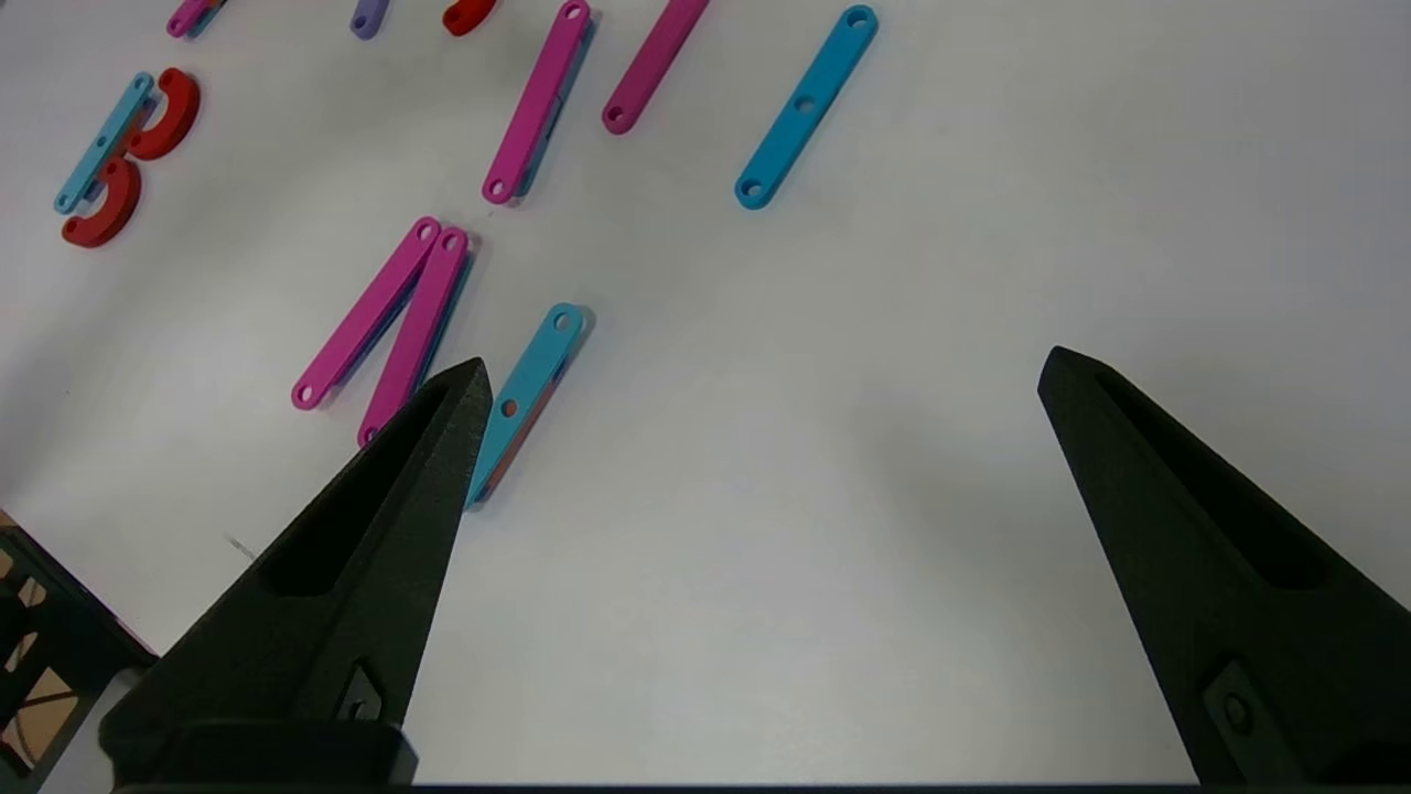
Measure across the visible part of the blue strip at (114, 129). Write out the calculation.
Physical size ~ 11.9 cm
Endpoints: (60, 213), (149, 75)
Size in pixels = sqrt((149 - 60)**2 + (213 - 75)**2) = 164 px
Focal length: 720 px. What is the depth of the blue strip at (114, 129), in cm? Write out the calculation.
Depth = focal length * physical size / size in pixels = 720 * 11.9 / 164 = 52.2 cm
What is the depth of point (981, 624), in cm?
27.7
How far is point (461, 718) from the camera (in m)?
0.330
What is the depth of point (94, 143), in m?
0.527
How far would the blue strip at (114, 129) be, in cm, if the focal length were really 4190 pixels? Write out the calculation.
Depth = focal length * physical size / size in pixels = 4190 * 11.9 / 164 = 304.0 cm
